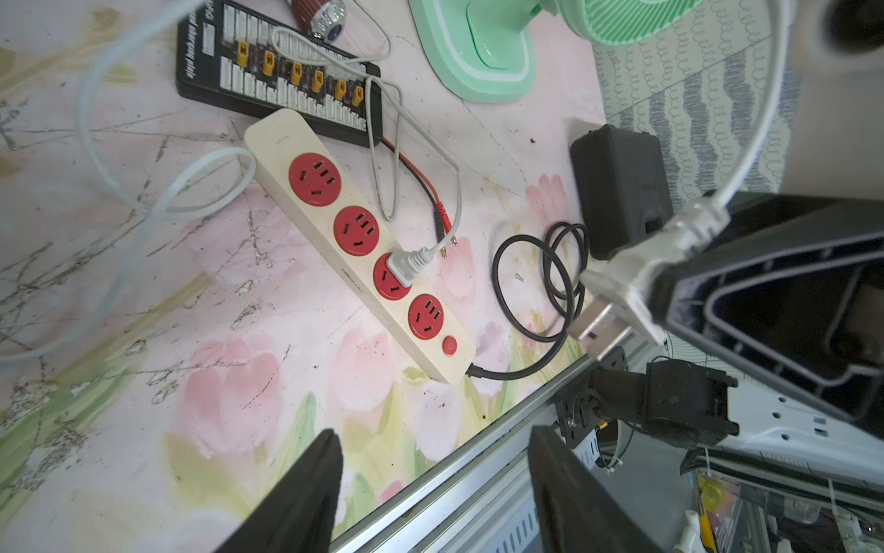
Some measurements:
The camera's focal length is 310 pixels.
**Tell me the along-axis distance from the gripper's tips to the black connector board at (x=235, y=73). Tell me briefly.**
18.5 cm along the approach axis.

**How far apart are the fingertips and the power strip at (x=299, y=175)? Tell me briefly.**
I'd put it at 19.3 cm.

**which way to nudge the arm for the black connector board at (x=235, y=73), left or right
Tell me briefly.**
Looks like left.

**How much up-down offset separates the black connector board at (x=235, y=73) from the TCP's approach line in the tool frame? Tell me briefly.**
Roughly 10.4 cm up.

